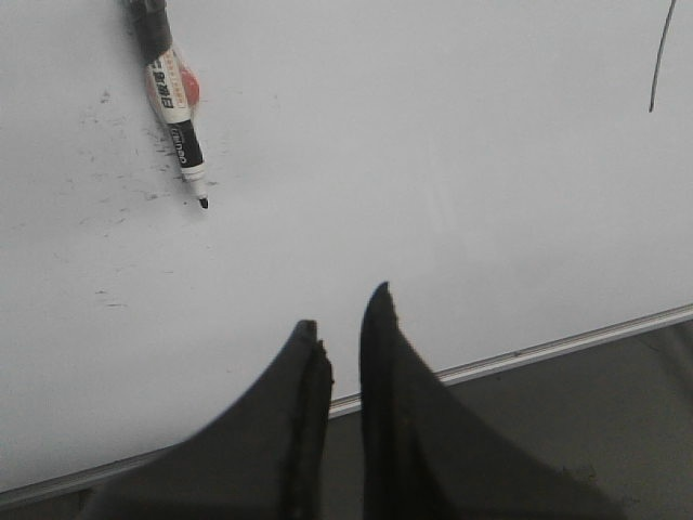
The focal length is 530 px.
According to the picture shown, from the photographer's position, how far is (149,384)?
0.41 m

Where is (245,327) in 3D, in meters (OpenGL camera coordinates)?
(-0.078, -0.070, -0.408)

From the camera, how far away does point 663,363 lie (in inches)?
47.06

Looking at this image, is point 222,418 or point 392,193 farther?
point 392,193

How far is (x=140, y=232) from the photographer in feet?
1.18

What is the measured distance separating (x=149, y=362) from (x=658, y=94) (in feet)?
1.41

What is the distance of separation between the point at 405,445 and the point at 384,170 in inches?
12.40

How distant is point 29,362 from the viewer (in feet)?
1.25

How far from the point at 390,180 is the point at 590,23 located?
0.17 meters

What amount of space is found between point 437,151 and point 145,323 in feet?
0.81

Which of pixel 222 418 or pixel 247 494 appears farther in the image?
pixel 222 418

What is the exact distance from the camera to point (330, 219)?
386 mm

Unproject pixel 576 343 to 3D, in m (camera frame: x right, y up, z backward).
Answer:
(0.207, -0.098, -0.484)

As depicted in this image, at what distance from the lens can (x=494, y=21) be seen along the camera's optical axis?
353 millimetres

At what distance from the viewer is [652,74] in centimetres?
39.0

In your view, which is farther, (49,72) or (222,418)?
(49,72)

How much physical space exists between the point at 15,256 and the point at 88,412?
0.14 meters

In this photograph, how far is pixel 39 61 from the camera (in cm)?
30.5

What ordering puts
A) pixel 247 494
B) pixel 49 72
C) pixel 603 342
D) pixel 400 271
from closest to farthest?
pixel 247 494 → pixel 49 72 → pixel 400 271 → pixel 603 342

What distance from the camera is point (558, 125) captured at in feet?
1.29

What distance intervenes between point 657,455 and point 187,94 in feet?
3.91

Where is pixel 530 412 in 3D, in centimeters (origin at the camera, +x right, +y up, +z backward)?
(39.0, -37.6, -114.1)

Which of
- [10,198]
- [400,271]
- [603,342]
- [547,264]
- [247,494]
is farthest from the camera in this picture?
[603,342]
